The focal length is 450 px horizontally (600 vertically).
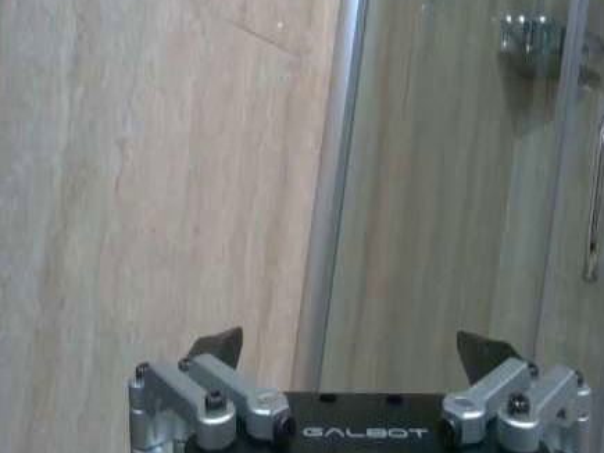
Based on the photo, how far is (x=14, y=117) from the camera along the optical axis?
0.489 metres

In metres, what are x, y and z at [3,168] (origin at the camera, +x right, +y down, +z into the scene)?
(-0.311, -0.046, 0.488)

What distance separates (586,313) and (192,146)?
527mm

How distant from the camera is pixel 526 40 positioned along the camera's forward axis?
0.582m

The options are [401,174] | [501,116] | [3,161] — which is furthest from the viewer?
[401,174]

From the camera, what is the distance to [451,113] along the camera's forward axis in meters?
0.652

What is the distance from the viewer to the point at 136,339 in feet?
1.991

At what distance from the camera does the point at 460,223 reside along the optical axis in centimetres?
63.0

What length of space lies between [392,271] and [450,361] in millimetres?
135

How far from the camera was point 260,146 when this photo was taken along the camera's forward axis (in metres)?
0.703

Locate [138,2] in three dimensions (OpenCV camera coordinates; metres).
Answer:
(-0.200, -0.207, 0.556)

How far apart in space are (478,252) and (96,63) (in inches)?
20.38

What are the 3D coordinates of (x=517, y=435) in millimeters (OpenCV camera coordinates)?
(60, 44, 124)

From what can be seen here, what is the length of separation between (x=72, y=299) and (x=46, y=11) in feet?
0.801

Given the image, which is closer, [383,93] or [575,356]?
[575,356]

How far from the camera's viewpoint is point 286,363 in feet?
2.595

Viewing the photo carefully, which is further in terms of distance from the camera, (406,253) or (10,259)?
(406,253)

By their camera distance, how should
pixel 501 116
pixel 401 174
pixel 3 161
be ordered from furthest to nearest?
pixel 401 174
pixel 501 116
pixel 3 161

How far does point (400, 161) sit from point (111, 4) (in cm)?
43.5

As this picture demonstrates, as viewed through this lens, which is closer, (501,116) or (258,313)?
(501,116)

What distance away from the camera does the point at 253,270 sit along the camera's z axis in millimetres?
720

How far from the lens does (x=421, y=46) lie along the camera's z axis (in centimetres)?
69.8

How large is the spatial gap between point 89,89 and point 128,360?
25.9 centimetres
